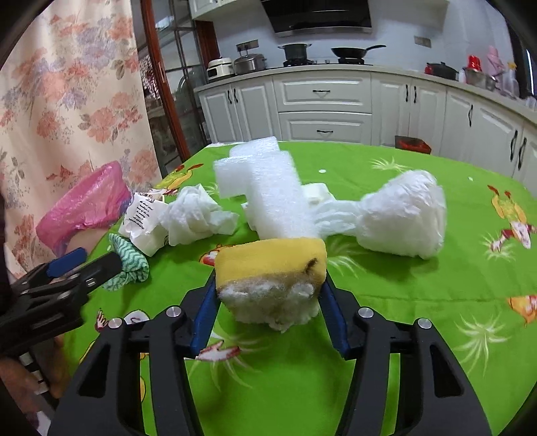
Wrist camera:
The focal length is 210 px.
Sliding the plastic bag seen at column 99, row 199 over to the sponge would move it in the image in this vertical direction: down.
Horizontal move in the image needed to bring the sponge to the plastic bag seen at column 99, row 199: left.
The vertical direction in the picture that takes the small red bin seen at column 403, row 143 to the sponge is down.
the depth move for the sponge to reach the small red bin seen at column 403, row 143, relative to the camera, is farther
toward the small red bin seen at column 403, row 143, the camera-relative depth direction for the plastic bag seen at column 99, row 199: farther
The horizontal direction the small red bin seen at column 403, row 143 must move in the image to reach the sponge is left.
